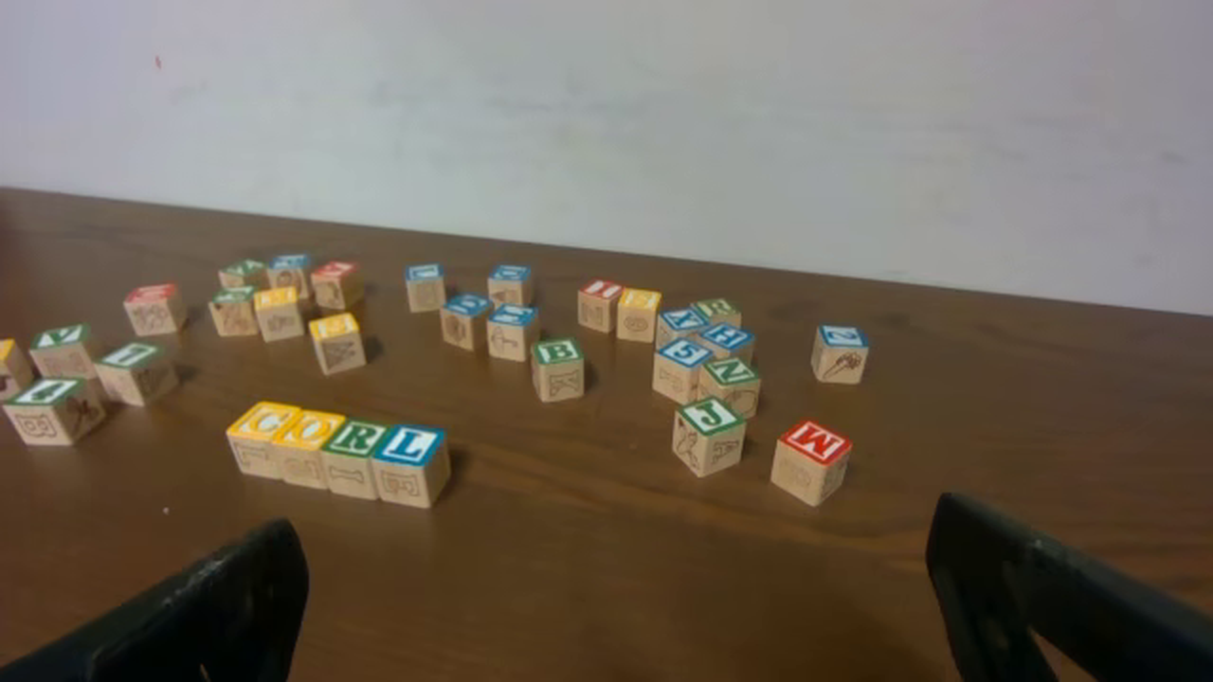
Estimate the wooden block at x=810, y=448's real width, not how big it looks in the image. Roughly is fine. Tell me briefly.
Close to 38 mm.

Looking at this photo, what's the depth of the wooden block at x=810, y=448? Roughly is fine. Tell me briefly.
Estimated at 331 mm.

